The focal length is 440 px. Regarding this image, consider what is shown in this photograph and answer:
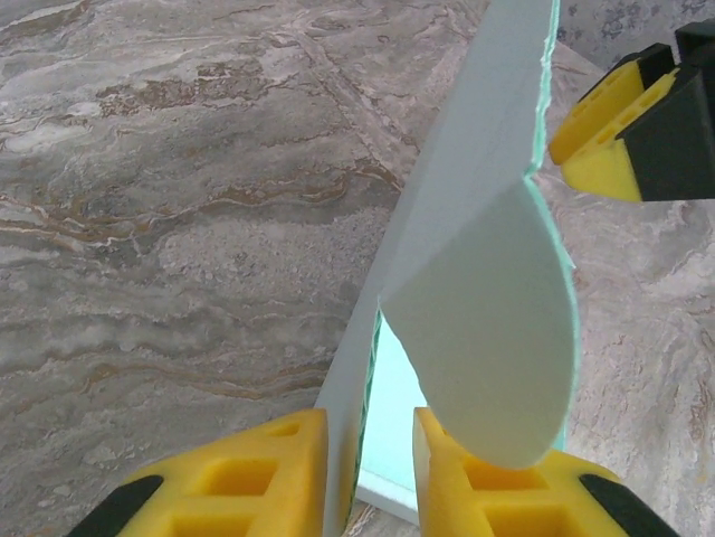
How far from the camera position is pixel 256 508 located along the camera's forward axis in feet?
0.186

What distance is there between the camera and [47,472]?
0.541 ft

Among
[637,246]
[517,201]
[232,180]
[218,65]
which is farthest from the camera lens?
[637,246]

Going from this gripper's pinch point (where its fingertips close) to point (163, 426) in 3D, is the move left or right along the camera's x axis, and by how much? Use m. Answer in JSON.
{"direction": "left", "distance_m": 0.086}

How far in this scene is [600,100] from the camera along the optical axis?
0.814ft

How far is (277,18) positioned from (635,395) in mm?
397

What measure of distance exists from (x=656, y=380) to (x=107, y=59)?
0.422 meters

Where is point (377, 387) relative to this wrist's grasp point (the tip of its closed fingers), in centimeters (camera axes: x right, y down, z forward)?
(0.6, 2.5, 12.8)

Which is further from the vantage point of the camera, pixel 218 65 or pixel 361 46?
pixel 361 46

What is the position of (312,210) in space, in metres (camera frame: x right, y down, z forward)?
(-0.032, -0.036, 0.274)

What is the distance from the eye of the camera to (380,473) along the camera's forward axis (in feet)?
0.654

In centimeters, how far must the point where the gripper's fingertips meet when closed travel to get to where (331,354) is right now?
13.7

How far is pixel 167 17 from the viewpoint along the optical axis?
1.075 ft

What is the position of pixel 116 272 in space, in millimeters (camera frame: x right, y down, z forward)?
(-121, 2, 214)

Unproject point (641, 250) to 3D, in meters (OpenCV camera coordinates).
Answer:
(0.233, -0.016, 0.363)

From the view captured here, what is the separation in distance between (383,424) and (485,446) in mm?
159

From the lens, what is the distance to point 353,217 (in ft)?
0.924

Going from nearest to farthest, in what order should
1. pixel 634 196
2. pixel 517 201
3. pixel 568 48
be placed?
pixel 517 201, pixel 634 196, pixel 568 48

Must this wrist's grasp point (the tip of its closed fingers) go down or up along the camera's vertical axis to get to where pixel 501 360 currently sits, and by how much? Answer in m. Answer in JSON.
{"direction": "up", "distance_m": 0.023}

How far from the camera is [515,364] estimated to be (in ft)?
0.181

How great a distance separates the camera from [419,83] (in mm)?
390

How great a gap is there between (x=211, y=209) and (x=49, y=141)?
0.095 m

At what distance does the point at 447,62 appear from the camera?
425mm

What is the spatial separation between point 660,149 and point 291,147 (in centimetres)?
21.2

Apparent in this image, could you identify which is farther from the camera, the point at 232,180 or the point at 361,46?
the point at 361,46

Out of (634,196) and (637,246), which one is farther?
(637,246)

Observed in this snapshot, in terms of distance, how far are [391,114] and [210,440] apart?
271 mm
